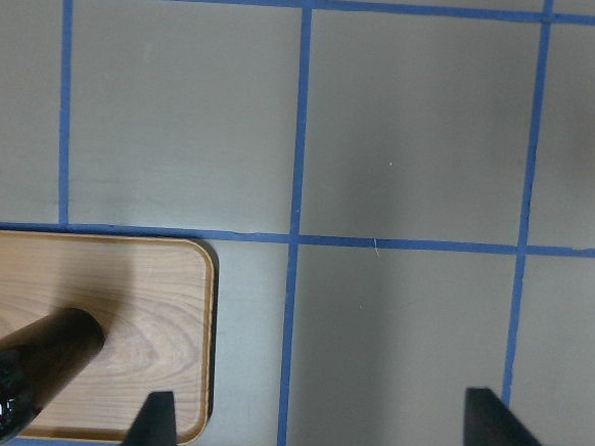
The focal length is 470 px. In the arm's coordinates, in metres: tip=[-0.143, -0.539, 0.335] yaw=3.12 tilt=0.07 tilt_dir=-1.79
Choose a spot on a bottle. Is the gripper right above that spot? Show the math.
Bottle: at (3, 383)
Spot straight below the gripper: (289, 270)
Gap right in the picture ~ -0.198 m
Gap up in the picture ~ -0.048 m
Picture right, in the arm's axes = (cos(yaw), sin(yaw)) = (cos(3.12), sin(3.12)) = (-1.000, 0.022)
Picture up, in the arm's axes = (-sin(yaw), cos(yaw)) = (-0.022, -1.000)
Move = gap right * picture right + gap up * picture up = -0.198 * (-1.000, 0.022) + (-0.048) * (-0.022, -1.000) = (0.199, 0.044) m
New position = tip + move = (-0.143, -0.539) + (0.199, 0.044) = (0.056, -0.495) m
Length of the move = sqrt(0.199**2 + 0.044**2) = 0.204 m
Lined up (within 0.02 m)? 0.204 >= 0.02, so no
